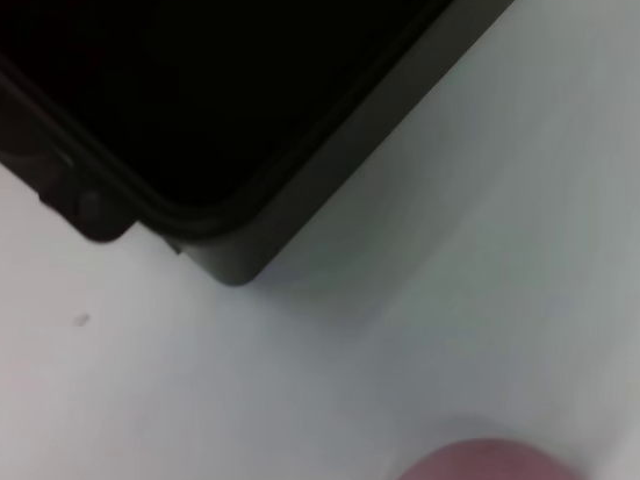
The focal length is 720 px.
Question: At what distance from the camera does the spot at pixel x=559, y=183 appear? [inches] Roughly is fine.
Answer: Somewhere near 11in.

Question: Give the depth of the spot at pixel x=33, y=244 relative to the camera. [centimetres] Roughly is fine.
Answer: Maybe 25cm.

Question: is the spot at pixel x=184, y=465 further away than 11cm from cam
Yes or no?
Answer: yes

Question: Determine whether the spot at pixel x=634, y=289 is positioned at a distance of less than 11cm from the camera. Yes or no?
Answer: no

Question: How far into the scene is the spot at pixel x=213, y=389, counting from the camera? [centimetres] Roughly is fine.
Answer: Around 25cm.

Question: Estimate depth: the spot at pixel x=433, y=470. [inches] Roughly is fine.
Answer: Maybe 9in.

